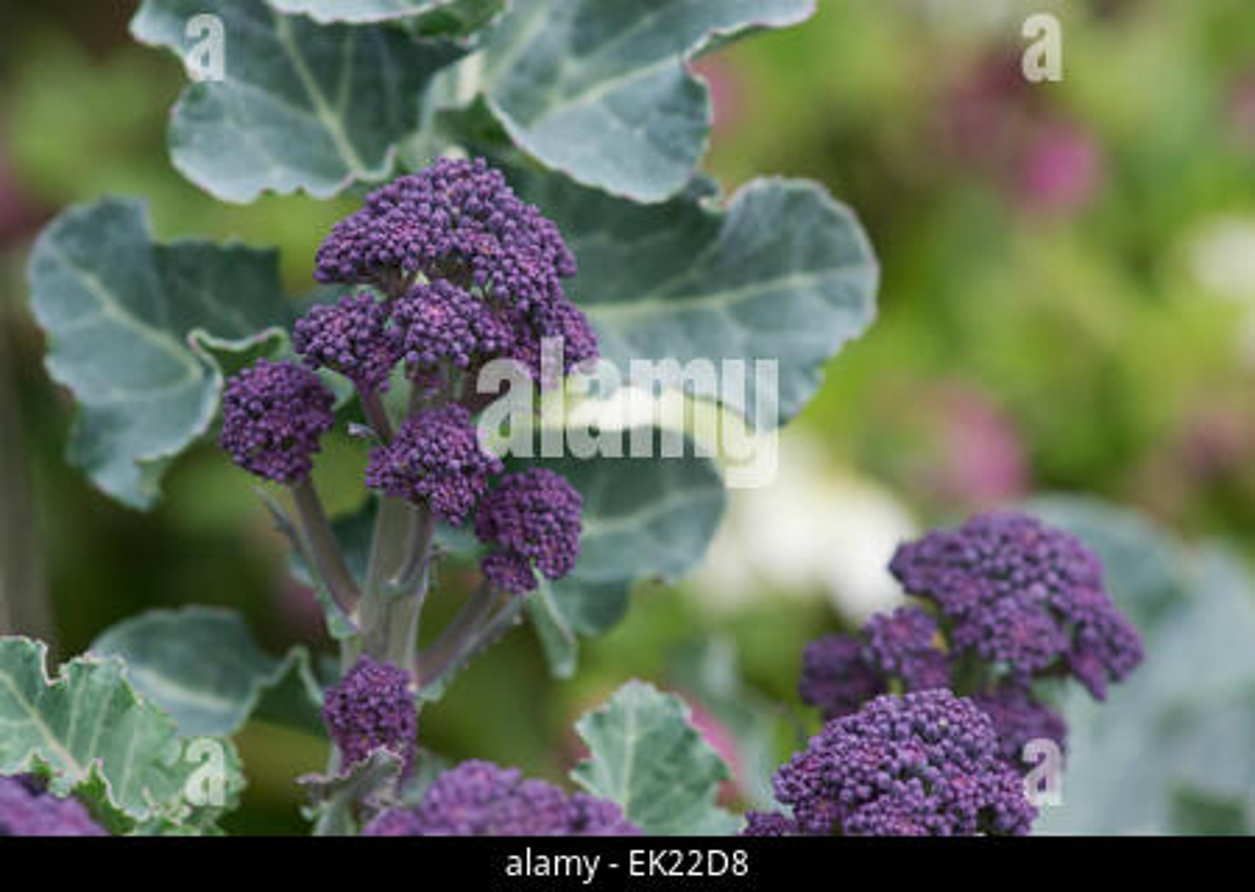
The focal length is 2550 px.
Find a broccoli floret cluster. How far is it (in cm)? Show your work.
Location: (983, 628)
Edge pixels: (804, 664), (1114, 606)
Size in the image = √((1114 − 804)² + (664 − 606)²) = 315 px
Actual size ≈ 6.6 cm
Distance from the camera = focal length × actual size ÷ size in the image = 2550 × 6.6 ÷ 315 = 53.4 cm
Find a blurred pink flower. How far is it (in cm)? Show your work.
Location: (1058, 168)
Edge pixels: (1036, 210), (1080, 129)
Size in the image = √((1080 − 1036)² + (210 − 129)²) = 92 px
Actual size ≈ 4.4 cm
Distance from the camera = focal length × actual size ÷ size in the image = 2550 × 4.4 ÷ 92 = 122.0 cm
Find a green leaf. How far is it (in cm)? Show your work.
Location: (720, 285)
Edge pixels: (517, 185), (868, 321)
Size in the image = √((868 − 517)² + (321 − 185)²) = 376 px
Actual size ≈ 8.4 cm
Distance from the camera = focal length × actual size ÷ size in the image = 2550 × 8.4 ÷ 376 = 57.0 cm
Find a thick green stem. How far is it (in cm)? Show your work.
Location: (383, 572)
Edge pixels: (372, 653), (397, 500)
Size in the image = √((397 − 372)² + (653 − 500)²) = 155 px
Actual size ≈ 3.1 cm
Distance from the camera = focal length × actual size ÷ size in the image = 2550 × 3.1 ÷ 155 = 51.0 cm
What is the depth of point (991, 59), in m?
1.243
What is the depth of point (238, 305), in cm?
58.0
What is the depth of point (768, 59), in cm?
124.6
